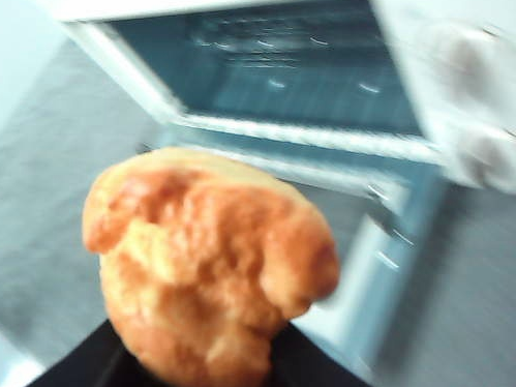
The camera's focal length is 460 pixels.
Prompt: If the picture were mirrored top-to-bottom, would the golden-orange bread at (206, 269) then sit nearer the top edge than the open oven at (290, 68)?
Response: yes

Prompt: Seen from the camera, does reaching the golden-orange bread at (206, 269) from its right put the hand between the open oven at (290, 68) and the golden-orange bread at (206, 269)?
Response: yes

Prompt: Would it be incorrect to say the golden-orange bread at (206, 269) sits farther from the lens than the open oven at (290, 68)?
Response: yes

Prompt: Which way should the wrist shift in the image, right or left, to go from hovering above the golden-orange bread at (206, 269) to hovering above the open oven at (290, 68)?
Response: right

